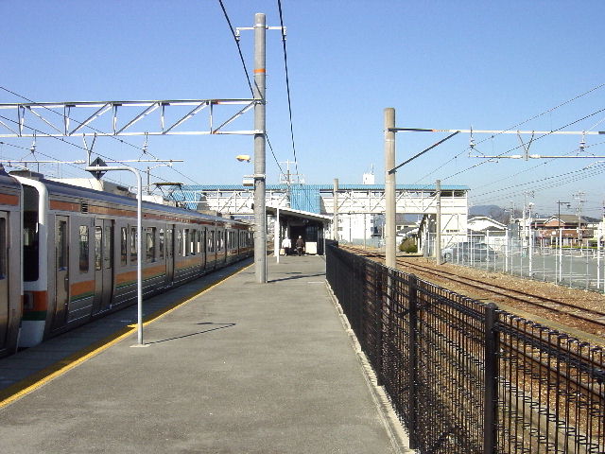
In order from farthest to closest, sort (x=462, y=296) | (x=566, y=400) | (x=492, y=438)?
(x=462, y=296), (x=492, y=438), (x=566, y=400)

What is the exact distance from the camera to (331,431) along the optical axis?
5953mm

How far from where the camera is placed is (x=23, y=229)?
947 centimetres

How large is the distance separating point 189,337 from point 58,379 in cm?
328

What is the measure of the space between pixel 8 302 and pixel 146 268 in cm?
880

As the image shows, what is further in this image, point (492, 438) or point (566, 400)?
point (492, 438)

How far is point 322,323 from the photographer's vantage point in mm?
12609

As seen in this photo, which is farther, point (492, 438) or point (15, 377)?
point (15, 377)

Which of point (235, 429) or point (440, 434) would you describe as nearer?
point (440, 434)

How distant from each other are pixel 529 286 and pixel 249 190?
36.0 m

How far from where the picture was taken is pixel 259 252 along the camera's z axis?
21.5m

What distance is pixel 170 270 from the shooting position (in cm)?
2062

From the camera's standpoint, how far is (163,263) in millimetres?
19578

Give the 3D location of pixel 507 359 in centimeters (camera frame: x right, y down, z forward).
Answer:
(99, 65, 337)

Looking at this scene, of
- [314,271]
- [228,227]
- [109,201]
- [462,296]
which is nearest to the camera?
[462,296]

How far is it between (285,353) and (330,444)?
3.97 meters

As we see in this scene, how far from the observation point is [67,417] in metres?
6.32

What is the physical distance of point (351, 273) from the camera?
38.4 feet

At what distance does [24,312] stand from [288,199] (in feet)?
172

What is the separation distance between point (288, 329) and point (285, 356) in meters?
2.42

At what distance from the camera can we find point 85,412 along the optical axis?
21.2 feet

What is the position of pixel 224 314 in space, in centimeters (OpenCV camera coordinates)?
(-156, 175, 1385)

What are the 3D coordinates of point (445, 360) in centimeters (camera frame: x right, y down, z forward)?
(96, 90, 463)
